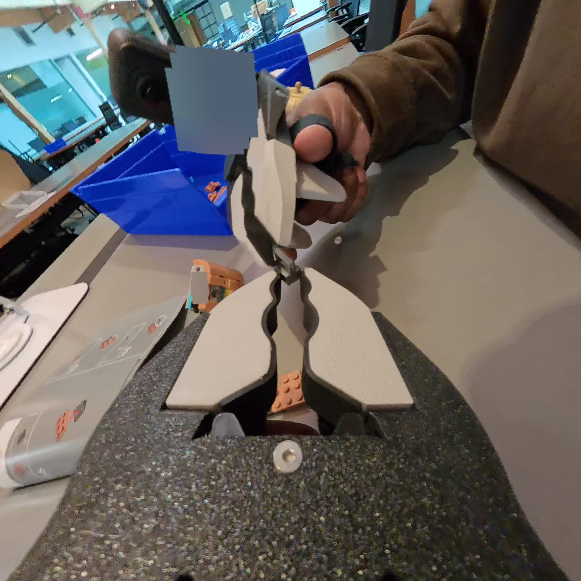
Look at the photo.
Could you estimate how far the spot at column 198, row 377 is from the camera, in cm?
7.0cm
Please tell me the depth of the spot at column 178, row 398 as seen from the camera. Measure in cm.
6.5cm
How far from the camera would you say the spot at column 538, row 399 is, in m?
0.130m
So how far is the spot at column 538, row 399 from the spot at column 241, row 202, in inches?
8.1in
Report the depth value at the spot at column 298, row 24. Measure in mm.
3812mm
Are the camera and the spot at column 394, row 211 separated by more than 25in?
no
